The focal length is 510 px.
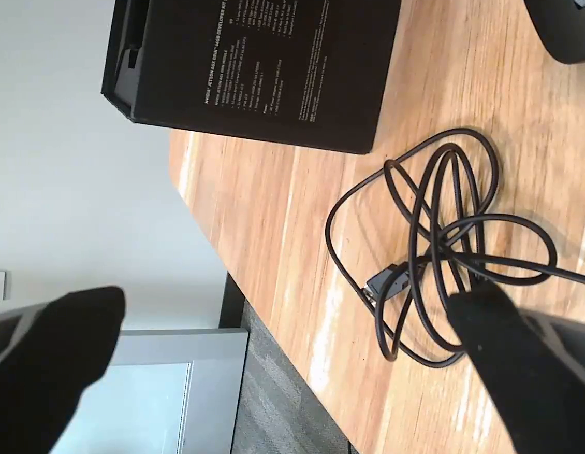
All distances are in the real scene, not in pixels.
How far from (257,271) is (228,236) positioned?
93 mm

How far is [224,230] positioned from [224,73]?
12.65 inches

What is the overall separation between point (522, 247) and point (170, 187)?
2.05 meters

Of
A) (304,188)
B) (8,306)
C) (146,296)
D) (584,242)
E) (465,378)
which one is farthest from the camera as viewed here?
(146,296)

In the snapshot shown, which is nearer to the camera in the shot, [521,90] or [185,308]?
[521,90]

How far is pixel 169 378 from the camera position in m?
2.33

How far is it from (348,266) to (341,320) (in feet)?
0.12

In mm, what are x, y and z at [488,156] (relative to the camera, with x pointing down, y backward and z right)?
(-33, -237, 95)

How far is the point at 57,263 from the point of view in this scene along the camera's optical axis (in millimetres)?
2038

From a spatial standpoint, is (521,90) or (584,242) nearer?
(584,242)

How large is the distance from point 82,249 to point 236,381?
3.159ft

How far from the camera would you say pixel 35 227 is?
1.97 m

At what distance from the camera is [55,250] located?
2021 mm

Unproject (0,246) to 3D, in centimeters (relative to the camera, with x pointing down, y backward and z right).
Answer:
(9.5, -192.5, -115.9)

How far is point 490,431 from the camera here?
0.770 feet

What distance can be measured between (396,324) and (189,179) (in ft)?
1.66

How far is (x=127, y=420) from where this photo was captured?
2.29 metres

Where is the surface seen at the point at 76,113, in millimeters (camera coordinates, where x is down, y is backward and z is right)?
(-440, -1917, -862)

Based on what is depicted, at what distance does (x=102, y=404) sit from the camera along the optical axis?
2.22 meters

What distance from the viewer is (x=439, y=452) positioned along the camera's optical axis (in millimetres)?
264

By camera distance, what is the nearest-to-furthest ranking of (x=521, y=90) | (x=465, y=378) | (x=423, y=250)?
1. (x=521, y=90)
2. (x=465, y=378)
3. (x=423, y=250)

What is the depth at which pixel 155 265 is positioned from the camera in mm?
2224

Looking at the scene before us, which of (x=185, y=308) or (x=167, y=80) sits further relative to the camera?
(x=185, y=308)
